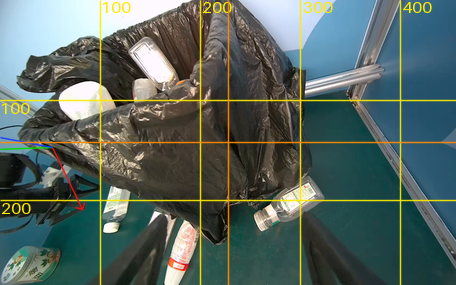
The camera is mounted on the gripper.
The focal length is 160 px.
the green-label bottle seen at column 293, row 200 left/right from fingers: Right by 6.0 inches
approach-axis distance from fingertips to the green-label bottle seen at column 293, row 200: 7.8 inches
